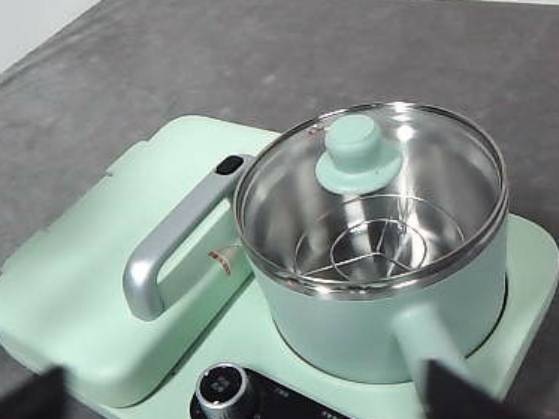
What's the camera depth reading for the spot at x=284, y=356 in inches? Approx. 16.9 inches.
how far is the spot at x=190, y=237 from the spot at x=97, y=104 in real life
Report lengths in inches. Approx. 17.4 inches.
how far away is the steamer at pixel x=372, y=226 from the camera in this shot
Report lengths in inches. Approx. 16.4 inches.
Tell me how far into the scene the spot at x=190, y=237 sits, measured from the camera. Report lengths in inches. Approx. 18.0 inches.
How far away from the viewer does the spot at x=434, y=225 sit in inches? Approx. 16.3 inches.
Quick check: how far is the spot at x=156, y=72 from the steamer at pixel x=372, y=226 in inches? Approx. 20.9 inches.
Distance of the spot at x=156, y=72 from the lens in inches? Approx. 34.0 inches.
